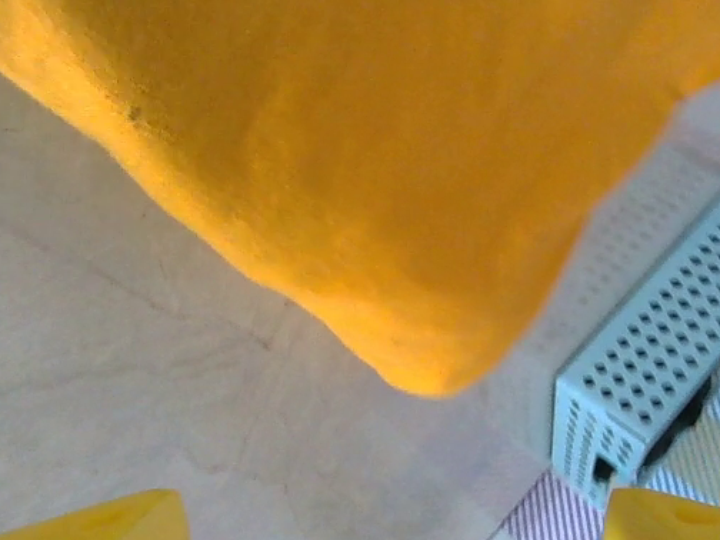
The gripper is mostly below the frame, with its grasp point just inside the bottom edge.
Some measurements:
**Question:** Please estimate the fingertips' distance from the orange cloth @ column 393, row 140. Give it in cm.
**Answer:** 8.6 cm

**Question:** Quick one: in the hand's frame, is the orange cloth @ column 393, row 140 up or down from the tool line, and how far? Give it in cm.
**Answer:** up by 4.9 cm

